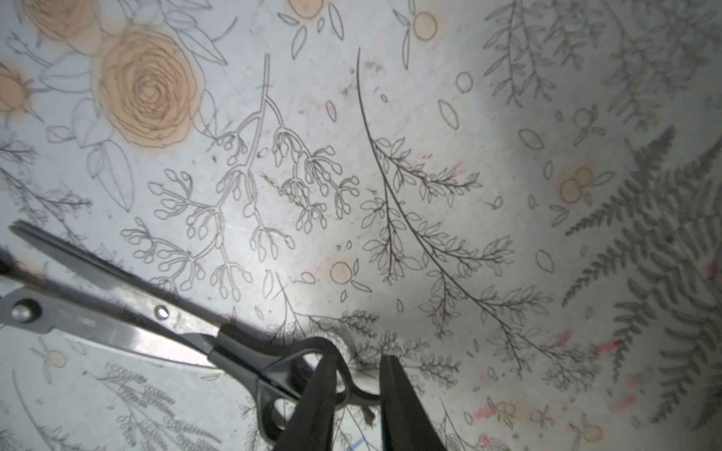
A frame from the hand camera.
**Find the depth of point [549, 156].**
9.5 cm

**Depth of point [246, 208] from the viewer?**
10.1 cm

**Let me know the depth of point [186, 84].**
9.3 cm

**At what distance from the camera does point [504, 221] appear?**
9.9 cm

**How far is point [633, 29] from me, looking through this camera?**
8.7 cm

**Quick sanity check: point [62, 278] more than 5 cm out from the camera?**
yes

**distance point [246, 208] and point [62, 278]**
8.7 cm

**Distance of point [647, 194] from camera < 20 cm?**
yes

